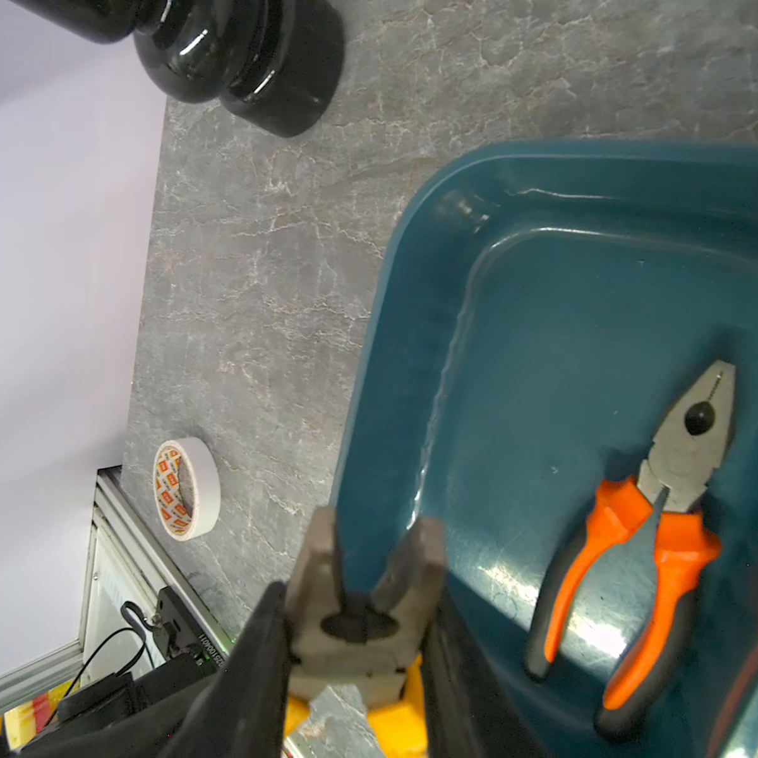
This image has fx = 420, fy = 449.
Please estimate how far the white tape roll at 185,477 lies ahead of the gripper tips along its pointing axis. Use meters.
0.263 meters
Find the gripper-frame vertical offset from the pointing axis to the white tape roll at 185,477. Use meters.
Down 0.186 meters
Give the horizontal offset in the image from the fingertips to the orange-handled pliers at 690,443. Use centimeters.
Right 13.5 centimeters
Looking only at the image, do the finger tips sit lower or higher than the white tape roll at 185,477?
Lower
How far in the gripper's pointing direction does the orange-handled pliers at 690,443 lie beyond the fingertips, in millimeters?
78 millimeters
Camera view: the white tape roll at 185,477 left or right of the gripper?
Left
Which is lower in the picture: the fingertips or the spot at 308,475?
The fingertips
